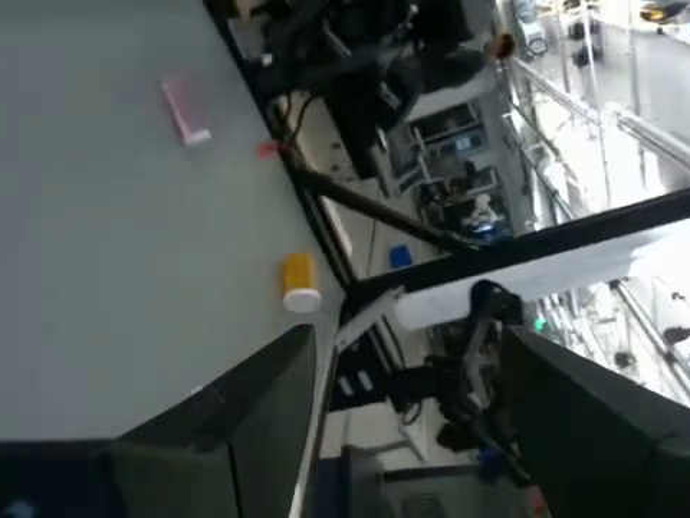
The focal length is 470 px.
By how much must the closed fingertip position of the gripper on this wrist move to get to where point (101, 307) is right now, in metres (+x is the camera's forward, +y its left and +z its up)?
(0.244, 0.196, -0.016)

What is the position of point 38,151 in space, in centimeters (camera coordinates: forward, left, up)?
(33.7, 21.6, 7.6)

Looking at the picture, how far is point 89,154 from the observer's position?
15.11 inches

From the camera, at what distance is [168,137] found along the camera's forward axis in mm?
492

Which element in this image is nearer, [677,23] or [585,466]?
[585,466]

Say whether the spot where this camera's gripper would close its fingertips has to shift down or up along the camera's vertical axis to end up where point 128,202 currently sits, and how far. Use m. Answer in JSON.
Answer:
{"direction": "up", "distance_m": 0.069}

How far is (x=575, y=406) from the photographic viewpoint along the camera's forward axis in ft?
0.234

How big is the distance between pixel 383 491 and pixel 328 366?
1517 mm

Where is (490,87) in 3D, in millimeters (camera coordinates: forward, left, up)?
(4112, -1311, 1540)

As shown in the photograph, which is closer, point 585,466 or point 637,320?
point 585,466

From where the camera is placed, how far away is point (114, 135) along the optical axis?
0.415m

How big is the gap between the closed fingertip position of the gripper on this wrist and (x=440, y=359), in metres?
0.812

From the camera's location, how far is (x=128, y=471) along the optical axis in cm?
3.7

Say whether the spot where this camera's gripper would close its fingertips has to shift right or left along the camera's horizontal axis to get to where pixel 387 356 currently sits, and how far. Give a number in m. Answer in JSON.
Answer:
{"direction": "right", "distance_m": 0.063}

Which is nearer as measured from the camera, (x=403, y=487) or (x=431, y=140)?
(x=403, y=487)

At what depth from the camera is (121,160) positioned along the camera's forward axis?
1.365 ft

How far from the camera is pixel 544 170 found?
4.153 meters

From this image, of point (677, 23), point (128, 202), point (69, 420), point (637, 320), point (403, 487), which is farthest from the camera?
point (637, 320)

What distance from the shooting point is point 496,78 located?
4.111 meters

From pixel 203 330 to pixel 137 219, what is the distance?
0.391 ft

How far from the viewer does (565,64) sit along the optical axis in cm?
401.8

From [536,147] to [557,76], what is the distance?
2.079 feet

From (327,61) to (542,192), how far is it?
13.690 feet

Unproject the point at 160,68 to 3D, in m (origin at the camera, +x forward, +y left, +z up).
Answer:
(0.510, 0.198, 0.205)

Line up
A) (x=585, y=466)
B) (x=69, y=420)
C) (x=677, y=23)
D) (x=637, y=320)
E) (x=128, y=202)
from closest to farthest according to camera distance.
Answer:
1. (x=585, y=466)
2. (x=69, y=420)
3. (x=128, y=202)
4. (x=677, y=23)
5. (x=637, y=320)

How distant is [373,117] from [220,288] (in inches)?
9.48

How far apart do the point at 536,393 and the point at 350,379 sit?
81.2 centimetres
